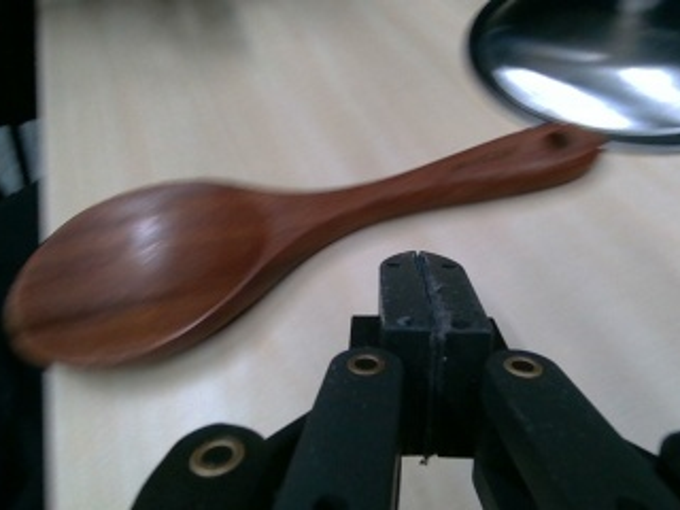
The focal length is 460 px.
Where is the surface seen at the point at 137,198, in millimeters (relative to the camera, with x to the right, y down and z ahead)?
(-76, -21, 178)

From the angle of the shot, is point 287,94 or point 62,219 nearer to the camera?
point 62,219

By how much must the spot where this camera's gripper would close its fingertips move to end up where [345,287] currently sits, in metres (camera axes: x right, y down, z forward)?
(-0.015, 0.005, 0.045)

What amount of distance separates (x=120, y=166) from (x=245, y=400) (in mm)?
133

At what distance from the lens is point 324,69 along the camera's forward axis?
9.15 inches

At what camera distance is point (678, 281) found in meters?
0.136

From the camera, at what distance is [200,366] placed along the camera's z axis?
150 millimetres

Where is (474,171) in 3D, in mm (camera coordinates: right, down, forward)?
(47, -29, 159)

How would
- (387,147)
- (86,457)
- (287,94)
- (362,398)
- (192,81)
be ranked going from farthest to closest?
(192,81), (287,94), (387,147), (86,457), (362,398)

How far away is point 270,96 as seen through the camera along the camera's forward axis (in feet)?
0.744

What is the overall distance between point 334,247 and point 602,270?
0.295ft

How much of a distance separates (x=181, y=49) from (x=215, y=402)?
8.28 inches

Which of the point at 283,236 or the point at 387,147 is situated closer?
the point at 283,236

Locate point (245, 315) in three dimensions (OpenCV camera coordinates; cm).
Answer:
(-3.1, 2.0, 15.7)

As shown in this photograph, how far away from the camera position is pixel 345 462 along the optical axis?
48 mm

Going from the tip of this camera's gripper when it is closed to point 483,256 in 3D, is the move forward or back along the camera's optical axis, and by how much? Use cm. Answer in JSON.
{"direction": "forward", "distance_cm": 4.2}

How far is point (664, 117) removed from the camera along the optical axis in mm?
171

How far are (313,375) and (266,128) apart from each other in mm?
121

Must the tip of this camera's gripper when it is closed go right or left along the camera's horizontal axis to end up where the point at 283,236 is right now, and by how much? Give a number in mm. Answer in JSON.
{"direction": "left", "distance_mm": 35}

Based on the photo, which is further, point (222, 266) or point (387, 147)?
point (387, 147)

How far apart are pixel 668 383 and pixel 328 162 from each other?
0.461 feet

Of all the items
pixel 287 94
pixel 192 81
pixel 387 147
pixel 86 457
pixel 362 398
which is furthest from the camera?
pixel 192 81

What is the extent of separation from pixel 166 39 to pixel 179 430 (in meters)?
0.233

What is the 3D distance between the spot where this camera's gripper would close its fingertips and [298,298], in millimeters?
55

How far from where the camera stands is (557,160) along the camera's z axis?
0.513 ft

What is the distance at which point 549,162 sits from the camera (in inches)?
6.16

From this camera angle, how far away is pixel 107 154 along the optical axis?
223 millimetres
